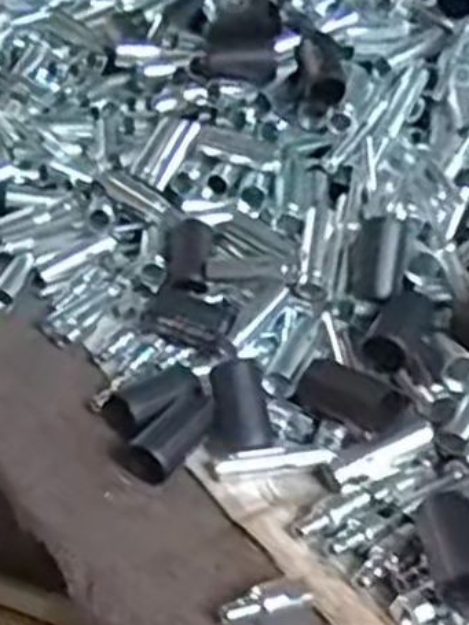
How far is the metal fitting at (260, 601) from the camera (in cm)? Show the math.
Edges: (217, 615), (311, 593)
Actual size ≈ 5.4 cm
Apparent size = sqrt((311 - 217)^2 + (615 - 593)^2) = 97 px
Focal length ≈ 910 px
Depth = focal length * actual size / apparent size = 910 * 5.4 / 97 = 50.7 cm
